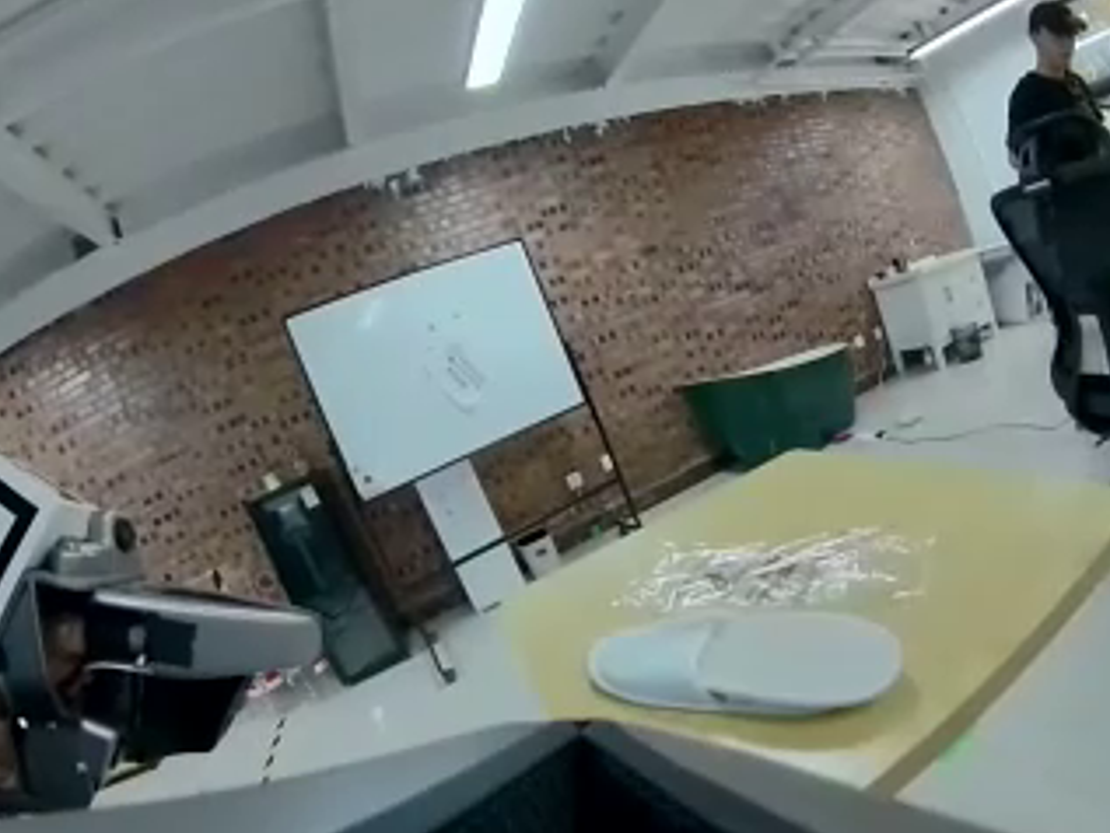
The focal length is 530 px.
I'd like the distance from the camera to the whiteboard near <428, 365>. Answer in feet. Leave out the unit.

7.7

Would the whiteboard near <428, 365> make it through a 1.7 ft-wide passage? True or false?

False

